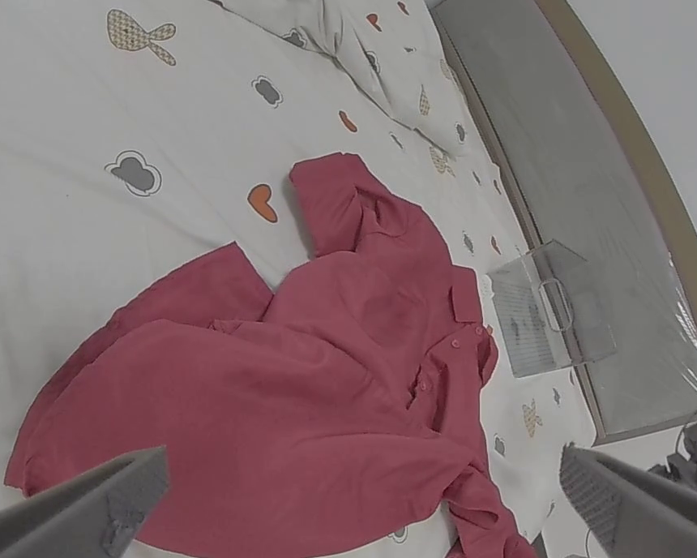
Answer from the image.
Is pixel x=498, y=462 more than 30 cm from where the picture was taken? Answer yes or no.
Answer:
Yes.
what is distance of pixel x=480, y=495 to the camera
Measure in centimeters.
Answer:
Around 41.8 cm.
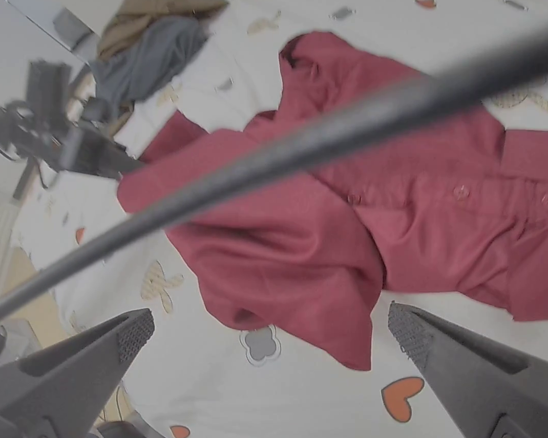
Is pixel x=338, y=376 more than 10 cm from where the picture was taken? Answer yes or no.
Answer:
Yes.
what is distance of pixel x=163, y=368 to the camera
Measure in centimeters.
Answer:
Around 31.5 cm.
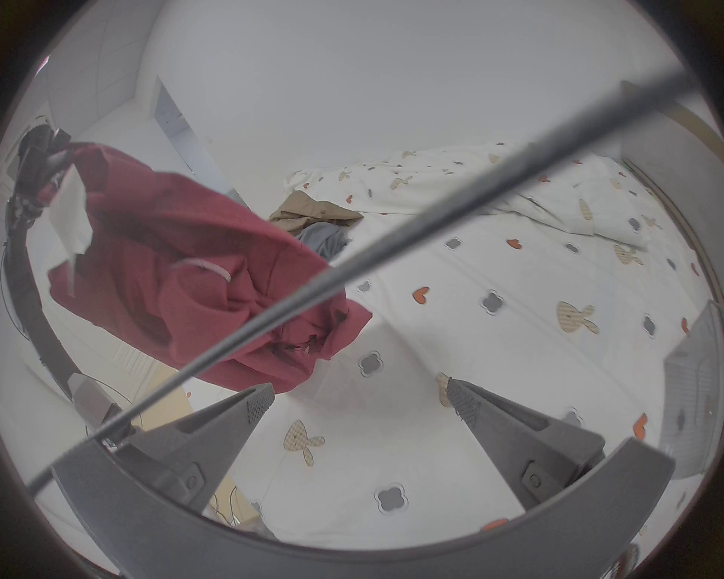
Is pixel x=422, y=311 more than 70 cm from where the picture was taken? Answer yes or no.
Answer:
No.
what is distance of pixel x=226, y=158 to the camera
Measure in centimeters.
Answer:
Around 146.5 cm.
